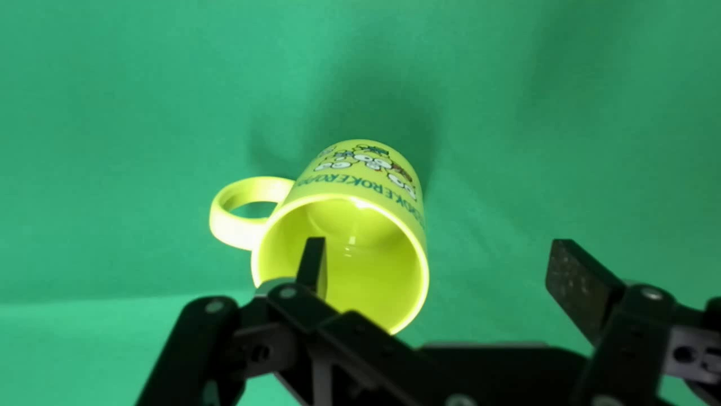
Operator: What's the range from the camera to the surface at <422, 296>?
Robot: 19.4 centimeters
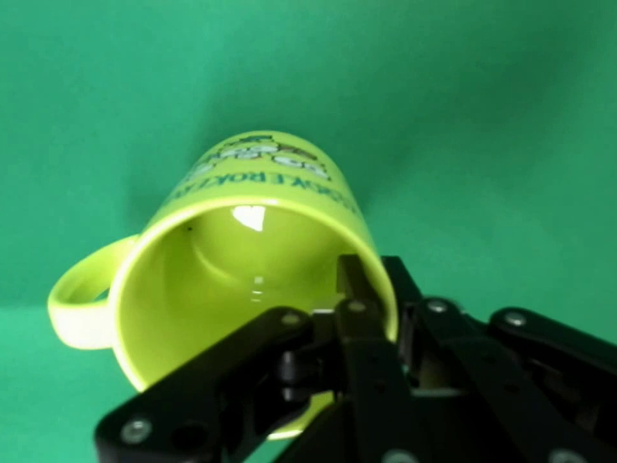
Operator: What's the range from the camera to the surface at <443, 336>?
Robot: 11.4 centimeters
